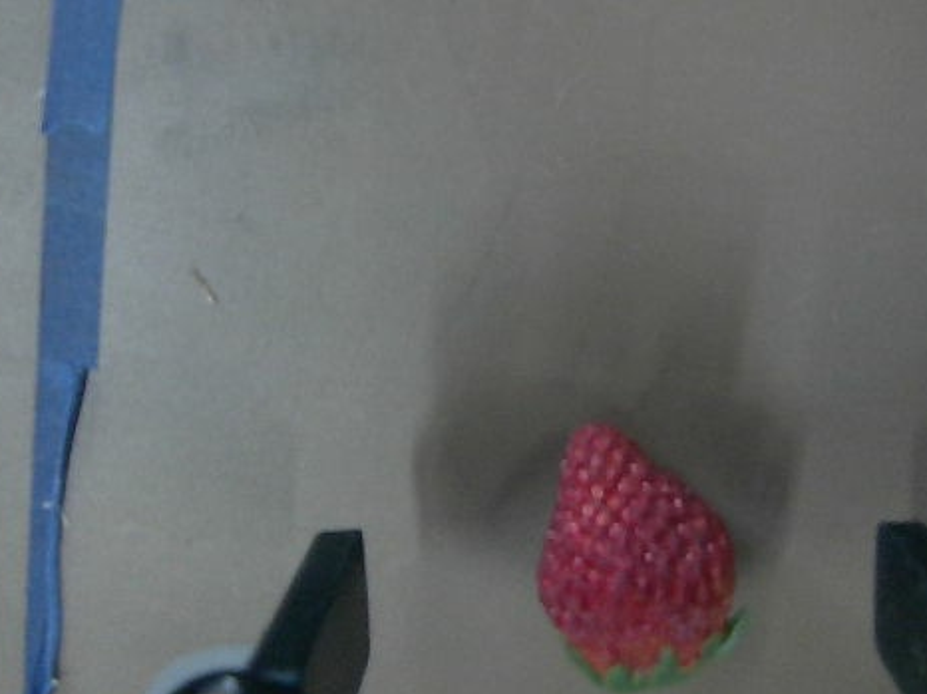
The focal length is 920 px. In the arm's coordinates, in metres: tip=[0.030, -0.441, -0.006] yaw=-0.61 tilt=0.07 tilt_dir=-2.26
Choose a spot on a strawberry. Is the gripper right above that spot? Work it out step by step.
Strawberry: pixel (637, 553)
Where the gripper would land: (616, 555)
Gap right in the picture ≈ 0.002 m
Gap up in the picture ≈ 0.013 m
Picture right, in the arm's axes = (cos(yaw), sin(yaw)) = (cos(-0.61), sin(-0.61)) = (0.820, -0.573)
Picture up, in the arm's axes = (-sin(yaw), cos(yaw)) = (0.573, 0.820)
Move = gap right × picture right + gap up × picture up = 0.002 × (0.820, -0.573) + 0.013 × (0.573, 0.820) = (0.009, 0.010) m
New position = tip + move = (0.030, -0.441) + (0.009, 0.010) = (0.039, -0.431) m
Distance to move = √(0.009² + 0.010²) = 0.013 m
Lined up (within 0.02 m)? 0.013 < 0.02, so yes
